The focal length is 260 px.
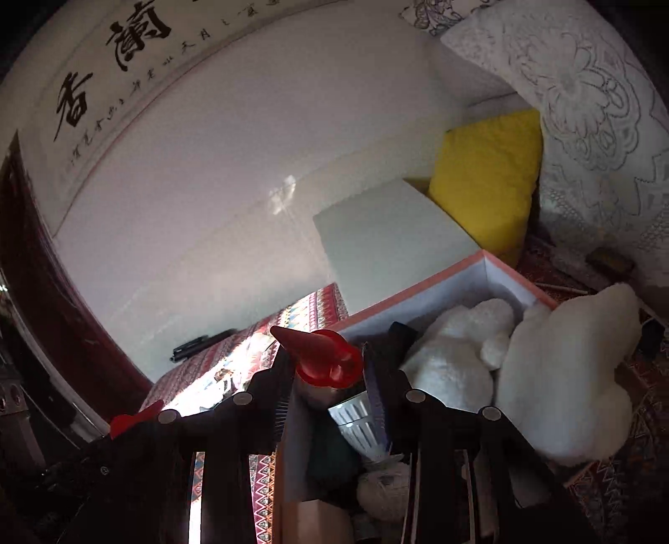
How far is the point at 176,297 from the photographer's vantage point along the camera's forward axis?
83.5 centimetres

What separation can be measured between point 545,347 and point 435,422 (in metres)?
0.169

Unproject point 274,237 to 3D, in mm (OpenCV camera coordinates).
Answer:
(-171, -149, 788)

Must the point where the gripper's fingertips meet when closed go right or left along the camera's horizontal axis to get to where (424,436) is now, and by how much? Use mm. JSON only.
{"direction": "right", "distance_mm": 24}

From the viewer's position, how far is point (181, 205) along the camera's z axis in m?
0.708

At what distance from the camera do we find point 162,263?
30.62 inches

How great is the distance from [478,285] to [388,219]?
34.1 centimetres

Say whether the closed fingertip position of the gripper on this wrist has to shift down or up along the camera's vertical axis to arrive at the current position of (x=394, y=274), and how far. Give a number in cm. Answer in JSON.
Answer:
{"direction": "up", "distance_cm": 5.7}

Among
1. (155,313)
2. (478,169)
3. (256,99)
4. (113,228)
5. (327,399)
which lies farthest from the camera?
(155,313)

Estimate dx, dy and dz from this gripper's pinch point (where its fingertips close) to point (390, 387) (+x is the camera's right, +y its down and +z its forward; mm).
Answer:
(20, -2, -48)

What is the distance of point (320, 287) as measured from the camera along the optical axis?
873 millimetres

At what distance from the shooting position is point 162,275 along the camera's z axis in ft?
2.607

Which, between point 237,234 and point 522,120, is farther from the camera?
point 237,234

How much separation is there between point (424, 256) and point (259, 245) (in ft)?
1.680

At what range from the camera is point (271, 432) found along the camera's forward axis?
65 millimetres

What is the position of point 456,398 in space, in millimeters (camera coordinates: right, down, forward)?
(118, 105, 201)

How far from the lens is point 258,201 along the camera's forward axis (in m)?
0.737

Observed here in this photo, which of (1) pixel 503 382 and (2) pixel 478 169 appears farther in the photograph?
(2) pixel 478 169

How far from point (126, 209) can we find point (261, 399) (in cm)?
97.3

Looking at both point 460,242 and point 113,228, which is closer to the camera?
point 460,242

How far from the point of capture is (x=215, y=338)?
35.35 inches

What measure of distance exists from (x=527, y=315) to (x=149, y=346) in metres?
1.239

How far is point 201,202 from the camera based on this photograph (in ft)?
2.342

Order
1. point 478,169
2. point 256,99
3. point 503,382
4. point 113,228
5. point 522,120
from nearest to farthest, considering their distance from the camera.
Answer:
point 503,382 < point 522,120 < point 478,169 < point 256,99 < point 113,228

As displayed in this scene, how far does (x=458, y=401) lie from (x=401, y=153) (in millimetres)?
725

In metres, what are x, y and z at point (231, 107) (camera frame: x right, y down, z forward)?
(-0.291, -0.530, 0.598)

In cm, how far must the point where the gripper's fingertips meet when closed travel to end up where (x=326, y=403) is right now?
20.5
